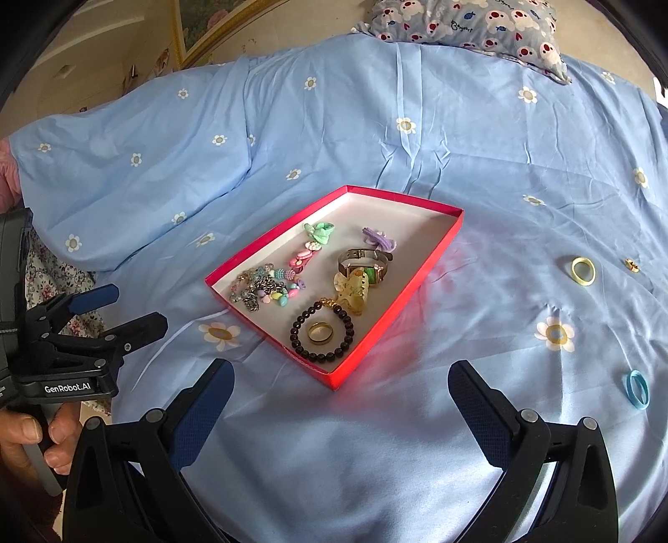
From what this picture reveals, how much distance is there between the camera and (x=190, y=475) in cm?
12.9

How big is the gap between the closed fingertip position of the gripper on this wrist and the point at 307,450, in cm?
7.3

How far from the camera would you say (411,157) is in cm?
50.9

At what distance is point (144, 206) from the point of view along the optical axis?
0.54m

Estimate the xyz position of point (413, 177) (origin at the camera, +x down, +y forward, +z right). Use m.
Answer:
(-0.238, 0.508, 0.162)

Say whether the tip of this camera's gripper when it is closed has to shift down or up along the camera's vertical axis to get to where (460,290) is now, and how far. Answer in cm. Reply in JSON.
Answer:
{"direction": "up", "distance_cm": 3.2}

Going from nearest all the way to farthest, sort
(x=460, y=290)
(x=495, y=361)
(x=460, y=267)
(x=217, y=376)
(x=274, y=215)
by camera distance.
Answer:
1. (x=217, y=376)
2. (x=495, y=361)
3. (x=460, y=290)
4. (x=460, y=267)
5. (x=274, y=215)

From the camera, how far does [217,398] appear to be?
0.278 feet

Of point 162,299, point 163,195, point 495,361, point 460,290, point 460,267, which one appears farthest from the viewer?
point 163,195

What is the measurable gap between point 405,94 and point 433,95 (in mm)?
67

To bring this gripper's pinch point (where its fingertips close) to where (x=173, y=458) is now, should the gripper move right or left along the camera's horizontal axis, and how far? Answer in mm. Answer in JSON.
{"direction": "left", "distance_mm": 49}

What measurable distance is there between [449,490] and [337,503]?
0.06 m

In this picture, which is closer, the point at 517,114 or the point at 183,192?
the point at 517,114

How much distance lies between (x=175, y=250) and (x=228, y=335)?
366 millimetres

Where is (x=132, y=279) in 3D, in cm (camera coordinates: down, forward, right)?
(-1.6, 42.7, -45.3)

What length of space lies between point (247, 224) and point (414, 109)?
0.46 meters

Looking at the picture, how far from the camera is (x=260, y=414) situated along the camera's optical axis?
16.9 centimetres

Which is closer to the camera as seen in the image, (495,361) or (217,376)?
(217,376)

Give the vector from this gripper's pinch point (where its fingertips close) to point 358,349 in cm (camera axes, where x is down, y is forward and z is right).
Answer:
(1.0, 5.6, 1.3)

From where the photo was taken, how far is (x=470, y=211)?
13.82 inches

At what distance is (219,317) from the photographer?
267mm

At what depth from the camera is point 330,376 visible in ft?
0.56

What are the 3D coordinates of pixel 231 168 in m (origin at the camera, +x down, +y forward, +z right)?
(-0.385, 0.724, -0.353)

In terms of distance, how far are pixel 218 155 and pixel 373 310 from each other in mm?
785

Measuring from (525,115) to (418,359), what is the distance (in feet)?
1.94

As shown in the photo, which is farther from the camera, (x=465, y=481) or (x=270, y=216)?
(x=270, y=216)

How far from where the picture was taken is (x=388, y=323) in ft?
0.71
